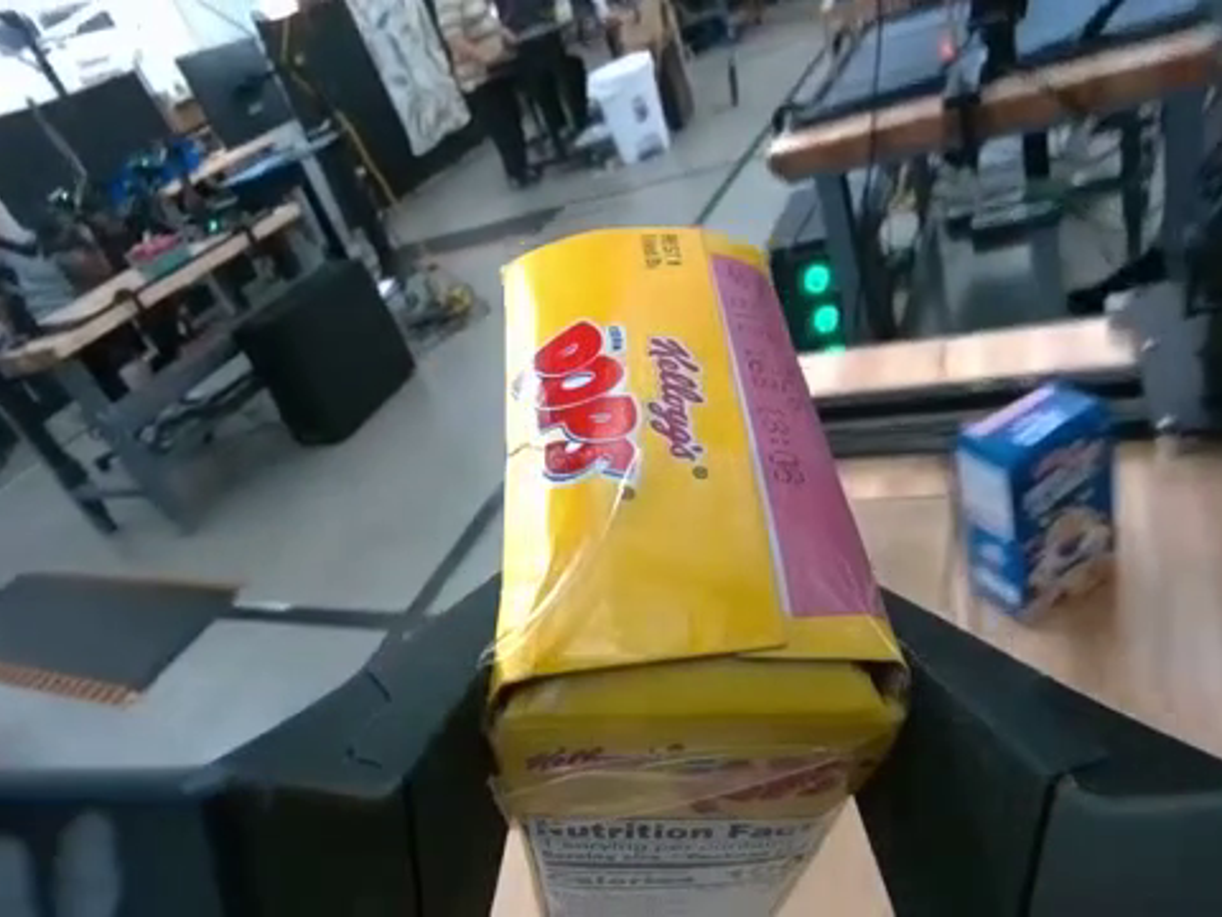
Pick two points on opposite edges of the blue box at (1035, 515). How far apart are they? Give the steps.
Real size ≈ 12.7 cm
Edges: (1032, 393), (1039, 610)
Size in pixels = √((1039 − 1032)² + (610 − 393)²) = 217 px
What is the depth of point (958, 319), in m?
2.261
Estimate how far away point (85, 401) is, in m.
3.043
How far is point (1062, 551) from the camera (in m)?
0.468
